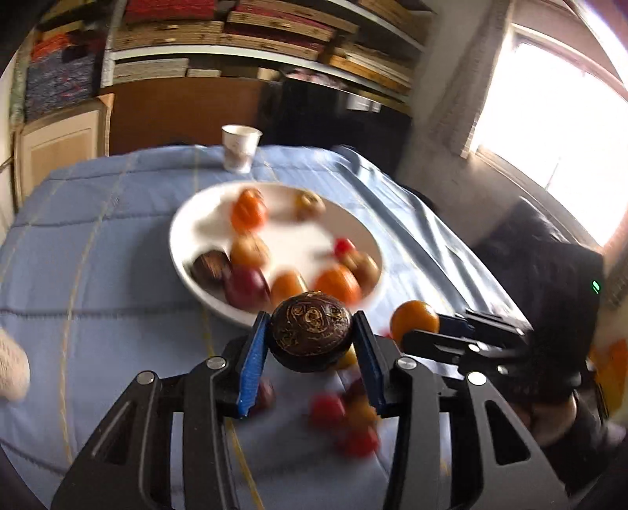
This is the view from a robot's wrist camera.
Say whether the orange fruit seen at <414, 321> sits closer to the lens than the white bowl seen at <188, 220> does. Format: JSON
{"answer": true}

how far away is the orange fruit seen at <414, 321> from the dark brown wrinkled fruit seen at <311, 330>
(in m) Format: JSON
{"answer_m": 0.084}

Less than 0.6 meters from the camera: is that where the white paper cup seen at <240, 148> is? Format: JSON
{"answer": true}

